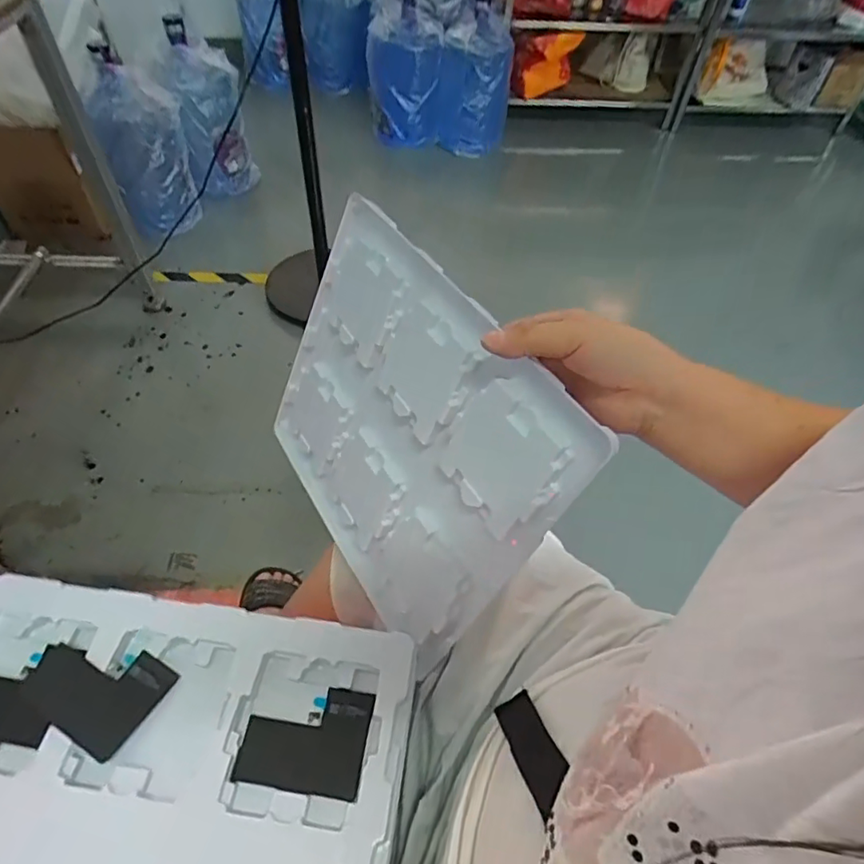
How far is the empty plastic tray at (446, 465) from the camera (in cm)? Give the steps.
Edges: (345, 208), (608, 463)
True size ≈ 31.5 cm
Size in the image = sqrt((608 - 345)^2 + (463 - 208)^2) = 366 px
Focal length ≈ 540 px
Distance = focal length * true size / size in the image = 540 * 31.5 / 366 = 46.5 cm
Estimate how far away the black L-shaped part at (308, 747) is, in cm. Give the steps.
Edges: (245, 729), (365, 749)
True size ≈ 7.8 cm
Size in the image = sqrt((365 - 245)^2 + (749 - 729)^2) = 122 px
Distance = focal length * true size / size in the image = 540 * 7.8 / 122 = 34.5 cm
